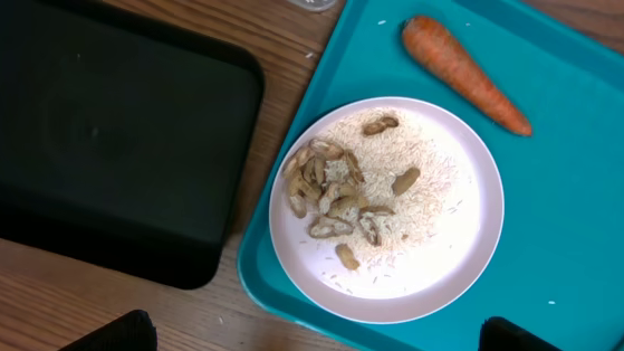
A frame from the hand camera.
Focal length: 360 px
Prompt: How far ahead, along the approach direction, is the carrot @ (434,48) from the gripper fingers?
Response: roughly 8.1 inches

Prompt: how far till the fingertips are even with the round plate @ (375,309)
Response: roughly 6.8 inches

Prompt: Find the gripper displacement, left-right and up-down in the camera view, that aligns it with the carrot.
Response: 3.2 inches to the right; 2.3 inches up

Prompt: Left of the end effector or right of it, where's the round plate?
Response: right

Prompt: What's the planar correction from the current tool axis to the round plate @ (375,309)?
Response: 2.0 inches to the right; 5.9 inches down

